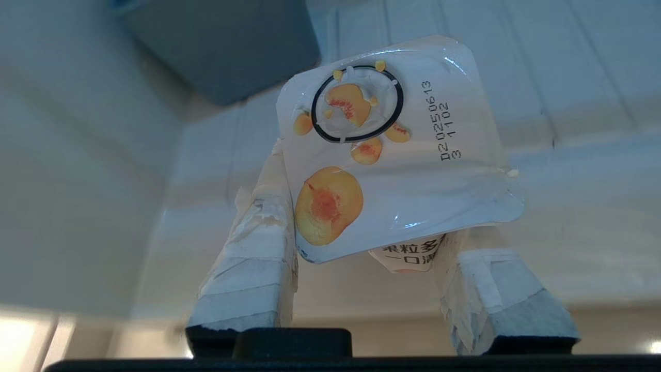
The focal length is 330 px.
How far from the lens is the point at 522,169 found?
0.20 metres

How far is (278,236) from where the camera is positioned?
92 millimetres

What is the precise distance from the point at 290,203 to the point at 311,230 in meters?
0.01

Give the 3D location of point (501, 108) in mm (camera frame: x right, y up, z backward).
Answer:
(109, 50, -216)

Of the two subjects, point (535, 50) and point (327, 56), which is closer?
point (535, 50)

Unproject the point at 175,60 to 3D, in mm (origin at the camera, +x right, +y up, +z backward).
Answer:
(-114, 91, -241)

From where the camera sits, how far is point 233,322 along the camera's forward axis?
0.239ft

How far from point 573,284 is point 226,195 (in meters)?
0.22

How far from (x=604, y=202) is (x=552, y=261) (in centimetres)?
4.3

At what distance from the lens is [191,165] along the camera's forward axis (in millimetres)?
269

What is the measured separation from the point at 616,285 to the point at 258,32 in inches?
10.13

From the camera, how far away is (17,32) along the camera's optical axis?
0.17m

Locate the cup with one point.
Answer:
(392, 149)

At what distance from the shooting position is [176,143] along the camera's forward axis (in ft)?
0.92

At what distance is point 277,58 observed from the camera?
0.26 m

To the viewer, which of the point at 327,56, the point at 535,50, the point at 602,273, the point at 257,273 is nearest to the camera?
the point at 257,273

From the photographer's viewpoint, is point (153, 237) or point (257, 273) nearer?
point (257, 273)

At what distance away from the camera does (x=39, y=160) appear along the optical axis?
17.4cm
